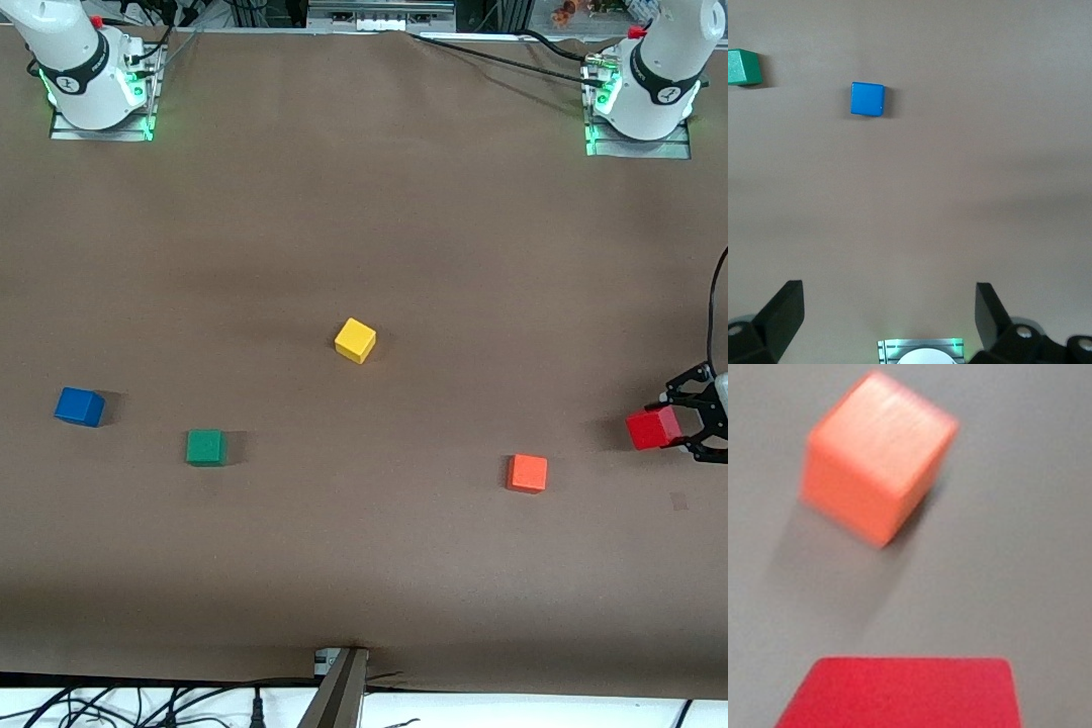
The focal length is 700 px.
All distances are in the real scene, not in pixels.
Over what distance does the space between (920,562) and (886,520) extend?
0.102 feet

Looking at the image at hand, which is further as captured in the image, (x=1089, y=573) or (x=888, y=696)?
(x=1089, y=573)

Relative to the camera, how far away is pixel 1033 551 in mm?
353

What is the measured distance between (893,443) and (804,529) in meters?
0.061

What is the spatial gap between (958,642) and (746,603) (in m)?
0.096

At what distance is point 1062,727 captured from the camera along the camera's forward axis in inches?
12.30

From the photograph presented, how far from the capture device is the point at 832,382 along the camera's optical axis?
375mm

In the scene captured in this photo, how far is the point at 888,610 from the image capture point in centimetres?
32.1

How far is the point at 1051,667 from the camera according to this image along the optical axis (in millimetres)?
325

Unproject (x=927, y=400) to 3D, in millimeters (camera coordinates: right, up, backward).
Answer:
(10, 80, -383)

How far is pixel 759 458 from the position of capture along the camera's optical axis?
0.343 m

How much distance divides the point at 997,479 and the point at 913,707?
235mm

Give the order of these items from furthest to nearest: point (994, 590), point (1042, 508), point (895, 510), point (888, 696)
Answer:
point (1042, 508)
point (994, 590)
point (895, 510)
point (888, 696)

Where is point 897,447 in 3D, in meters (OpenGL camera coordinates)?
(-0.005, 0.044, -0.307)

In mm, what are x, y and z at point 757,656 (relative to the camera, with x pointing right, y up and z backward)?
(-64, -47, -298)

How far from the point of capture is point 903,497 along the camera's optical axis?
303 mm

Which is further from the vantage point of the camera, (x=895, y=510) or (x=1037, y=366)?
(x=1037, y=366)

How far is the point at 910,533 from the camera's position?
343mm

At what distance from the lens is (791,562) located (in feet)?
1.055

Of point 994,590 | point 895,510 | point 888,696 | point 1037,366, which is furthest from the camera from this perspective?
point 1037,366

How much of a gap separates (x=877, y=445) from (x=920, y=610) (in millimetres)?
79

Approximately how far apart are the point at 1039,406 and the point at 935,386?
62 mm

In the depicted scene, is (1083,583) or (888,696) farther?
(1083,583)
